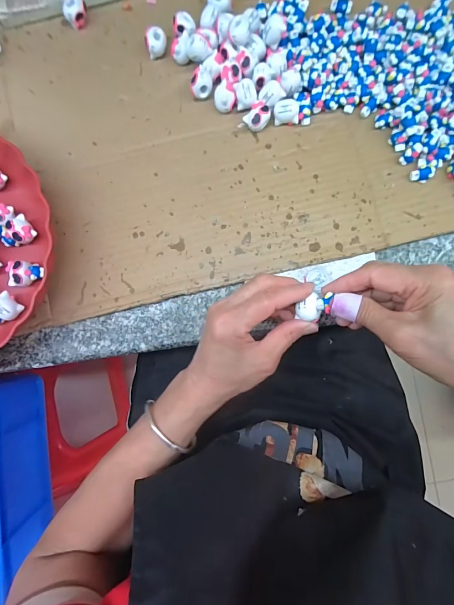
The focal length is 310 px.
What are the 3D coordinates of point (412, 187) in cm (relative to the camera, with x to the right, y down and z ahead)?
(19.3, -12.0, 32.7)

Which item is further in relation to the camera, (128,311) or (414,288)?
(128,311)

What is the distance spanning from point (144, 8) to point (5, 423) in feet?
1.957

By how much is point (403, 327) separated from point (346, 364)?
0.765 ft

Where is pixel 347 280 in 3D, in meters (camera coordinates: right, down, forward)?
(0.093, -0.017, 0.243)

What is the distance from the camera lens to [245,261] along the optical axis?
323 mm

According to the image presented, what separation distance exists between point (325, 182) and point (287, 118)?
78 millimetres

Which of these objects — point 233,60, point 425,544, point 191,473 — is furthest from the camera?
point 233,60

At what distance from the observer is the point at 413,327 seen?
0.678ft

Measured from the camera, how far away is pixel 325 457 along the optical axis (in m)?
0.308

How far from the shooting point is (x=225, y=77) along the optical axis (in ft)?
1.056

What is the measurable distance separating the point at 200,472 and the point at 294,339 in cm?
12.7

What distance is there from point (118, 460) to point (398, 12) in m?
0.530

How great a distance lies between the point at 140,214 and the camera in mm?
332

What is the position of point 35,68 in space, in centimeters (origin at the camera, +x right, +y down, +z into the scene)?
(-21.1, -25.7, 34.6)

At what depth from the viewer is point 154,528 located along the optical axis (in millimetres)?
197

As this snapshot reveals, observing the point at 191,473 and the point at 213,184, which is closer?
the point at 191,473

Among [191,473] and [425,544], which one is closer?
[425,544]

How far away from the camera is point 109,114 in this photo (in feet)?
1.118

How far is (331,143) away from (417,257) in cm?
15.2

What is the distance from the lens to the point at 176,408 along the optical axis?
0.271 metres

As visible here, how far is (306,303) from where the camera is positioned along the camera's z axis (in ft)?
0.841

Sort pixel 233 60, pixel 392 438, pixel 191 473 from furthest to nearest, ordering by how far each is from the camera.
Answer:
pixel 392 438 → pixel 233 60 → pixel 191 473
